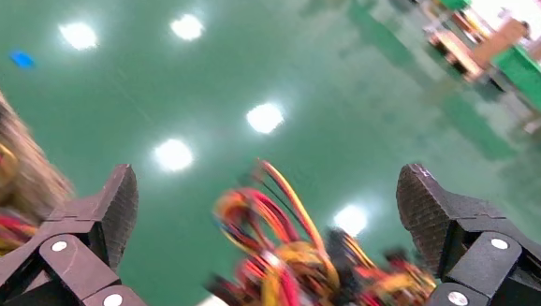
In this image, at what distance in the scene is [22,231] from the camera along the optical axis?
235 mm

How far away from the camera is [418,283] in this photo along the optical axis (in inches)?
13.08

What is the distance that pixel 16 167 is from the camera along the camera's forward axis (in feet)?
0.886

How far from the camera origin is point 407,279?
0.325 metres

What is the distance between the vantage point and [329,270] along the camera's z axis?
9.58 inches
